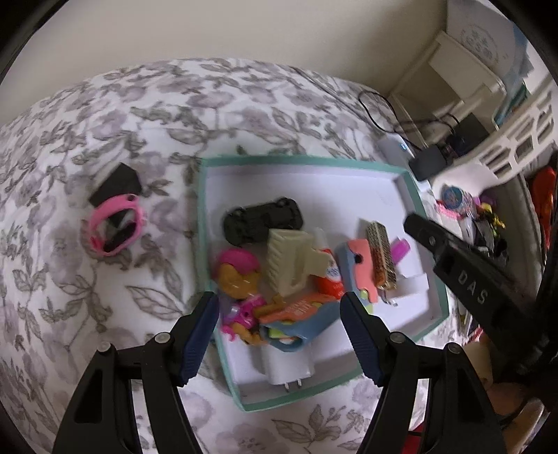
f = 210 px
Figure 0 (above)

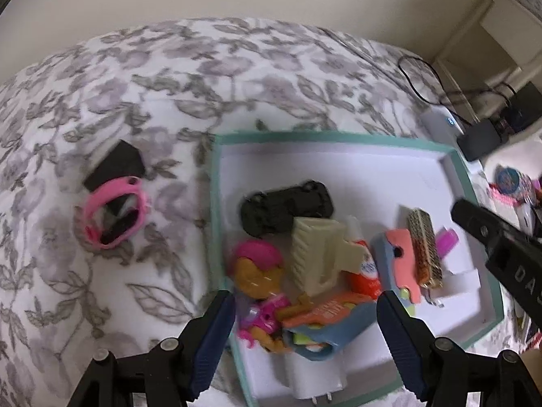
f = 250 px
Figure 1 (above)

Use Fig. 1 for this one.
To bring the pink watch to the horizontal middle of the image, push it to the right.
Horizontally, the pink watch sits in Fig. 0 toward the left.
